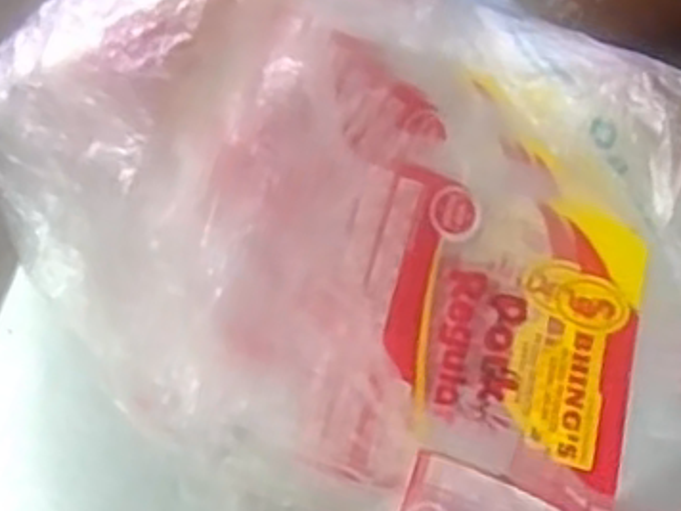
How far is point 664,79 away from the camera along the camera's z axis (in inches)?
16.55

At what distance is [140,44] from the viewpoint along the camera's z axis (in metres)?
0.446

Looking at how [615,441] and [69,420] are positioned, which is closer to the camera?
[615,441]

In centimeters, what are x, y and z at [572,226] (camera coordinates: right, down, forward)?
(9.8, -1.2, 48.0)

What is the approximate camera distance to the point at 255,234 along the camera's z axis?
42.3cm

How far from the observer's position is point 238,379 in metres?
0.441

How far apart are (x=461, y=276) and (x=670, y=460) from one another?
108 mm

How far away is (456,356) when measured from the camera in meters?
0.459

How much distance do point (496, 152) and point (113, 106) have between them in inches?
6.38

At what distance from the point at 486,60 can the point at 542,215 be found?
8.6cm

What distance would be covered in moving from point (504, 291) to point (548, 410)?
0.052 m

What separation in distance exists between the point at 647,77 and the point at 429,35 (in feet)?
0.271

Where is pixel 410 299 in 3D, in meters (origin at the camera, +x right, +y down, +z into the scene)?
(0.029, 0.018, 0.468)

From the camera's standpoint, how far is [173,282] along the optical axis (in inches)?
16.87

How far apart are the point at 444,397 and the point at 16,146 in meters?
0.198

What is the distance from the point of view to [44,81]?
0.467 metres

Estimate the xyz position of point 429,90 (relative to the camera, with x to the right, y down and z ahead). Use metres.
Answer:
(0.039, -0.072, 0.498)

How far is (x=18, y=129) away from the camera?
473 mm

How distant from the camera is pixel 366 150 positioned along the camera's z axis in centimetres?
47.5
